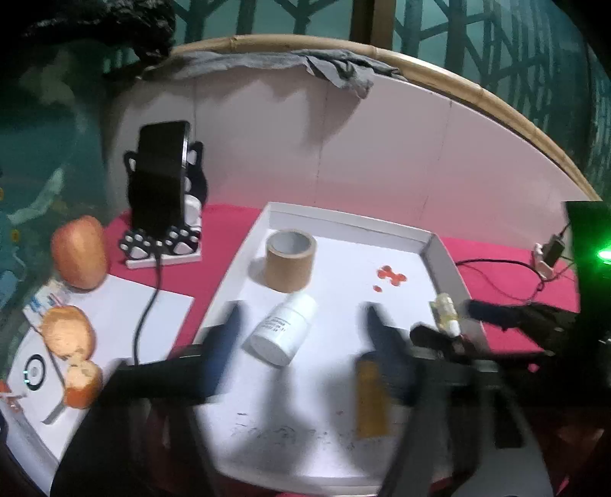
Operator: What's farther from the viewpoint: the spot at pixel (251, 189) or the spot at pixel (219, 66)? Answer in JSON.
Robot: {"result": "spot at pixel (251, 189)"}
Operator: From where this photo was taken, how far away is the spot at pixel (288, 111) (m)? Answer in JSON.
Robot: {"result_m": 0.294}
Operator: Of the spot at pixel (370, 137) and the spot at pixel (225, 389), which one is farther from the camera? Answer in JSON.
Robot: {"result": "spot at pixel (370, 137)"}
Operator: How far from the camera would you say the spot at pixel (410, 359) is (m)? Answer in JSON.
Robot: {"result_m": 0.075}
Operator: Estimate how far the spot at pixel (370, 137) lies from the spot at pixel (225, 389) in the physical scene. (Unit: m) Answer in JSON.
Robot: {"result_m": 0.358}
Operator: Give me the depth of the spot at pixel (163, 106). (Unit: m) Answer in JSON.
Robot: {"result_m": 0.275}
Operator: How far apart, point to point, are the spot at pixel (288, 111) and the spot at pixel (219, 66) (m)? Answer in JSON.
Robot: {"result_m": 0.126}
